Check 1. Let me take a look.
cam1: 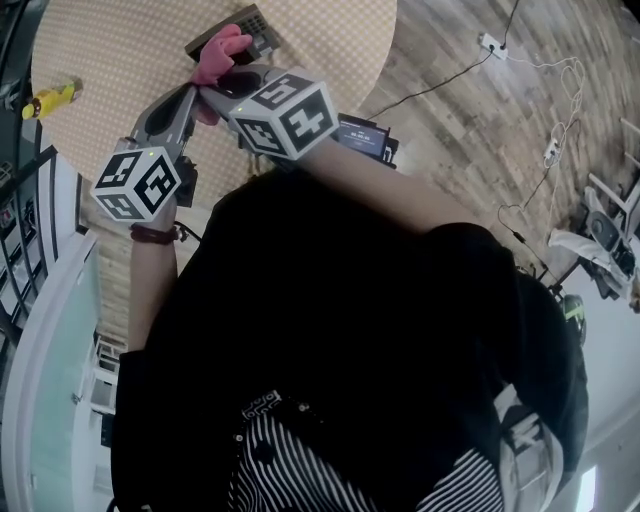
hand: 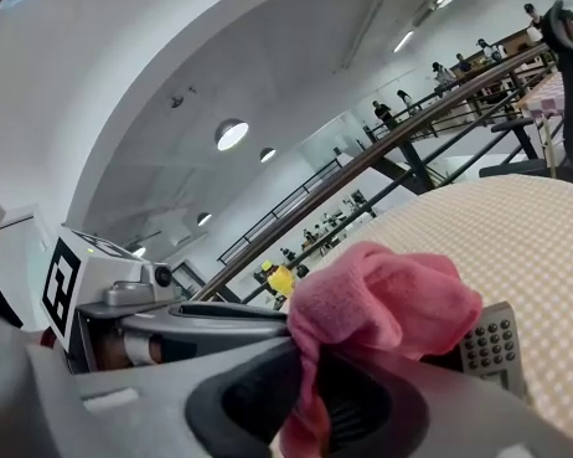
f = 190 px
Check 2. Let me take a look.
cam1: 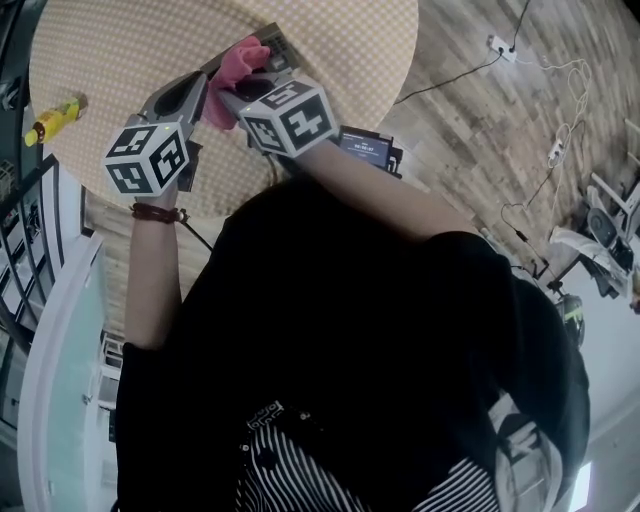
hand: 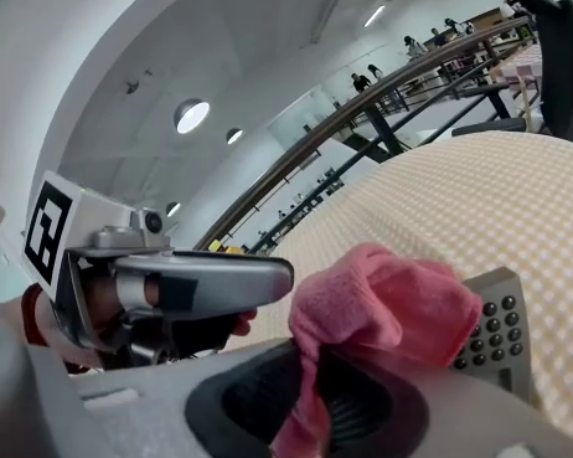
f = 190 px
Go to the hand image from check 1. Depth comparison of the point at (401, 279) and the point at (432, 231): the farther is the point at (432, 231).
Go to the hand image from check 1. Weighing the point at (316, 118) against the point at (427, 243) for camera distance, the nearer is the point at (427, 243).
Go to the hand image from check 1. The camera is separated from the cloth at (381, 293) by 8.0 cm.
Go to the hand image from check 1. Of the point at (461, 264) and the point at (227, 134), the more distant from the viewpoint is the point at (227, 134).
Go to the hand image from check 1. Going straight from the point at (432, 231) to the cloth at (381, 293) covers 47.6 cm.
